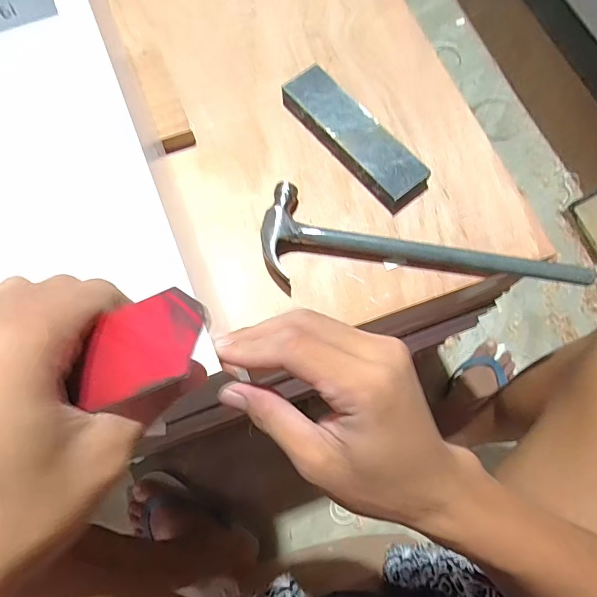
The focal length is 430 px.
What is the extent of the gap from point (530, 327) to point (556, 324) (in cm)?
5.7

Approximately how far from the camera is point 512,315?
0.894m

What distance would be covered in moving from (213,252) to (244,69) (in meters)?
0.240

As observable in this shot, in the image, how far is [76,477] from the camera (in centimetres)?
14.9

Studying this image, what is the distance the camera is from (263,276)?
43.3 cm

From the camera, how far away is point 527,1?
3.316 ft

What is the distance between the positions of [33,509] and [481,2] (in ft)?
4.771

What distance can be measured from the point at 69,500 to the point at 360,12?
0.600 meters

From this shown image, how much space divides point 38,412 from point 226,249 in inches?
12.38

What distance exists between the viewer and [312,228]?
0.426 metres

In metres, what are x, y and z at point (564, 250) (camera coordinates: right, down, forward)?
(0.596, -0.108, 0.967)

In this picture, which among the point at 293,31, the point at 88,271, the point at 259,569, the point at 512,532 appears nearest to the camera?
the point at 512,532

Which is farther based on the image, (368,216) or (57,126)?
(57,126)

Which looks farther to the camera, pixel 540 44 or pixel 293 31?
pixel 540 44

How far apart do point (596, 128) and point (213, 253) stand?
3.024ft

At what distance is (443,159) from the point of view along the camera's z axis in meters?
0.466

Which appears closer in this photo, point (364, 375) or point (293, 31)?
point (364, 375)

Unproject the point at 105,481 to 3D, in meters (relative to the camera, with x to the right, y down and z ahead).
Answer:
(-0.070, 0.067, 0.158)

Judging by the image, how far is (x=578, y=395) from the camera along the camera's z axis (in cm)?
38.8

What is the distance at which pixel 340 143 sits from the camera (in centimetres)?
45.6

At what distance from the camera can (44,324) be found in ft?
0.497

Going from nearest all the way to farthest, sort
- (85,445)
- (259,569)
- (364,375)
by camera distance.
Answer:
1. (85,445)
2. (364,375)
3. (259,569)

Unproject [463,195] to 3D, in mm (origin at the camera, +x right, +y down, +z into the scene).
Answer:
(173, -108, 453)
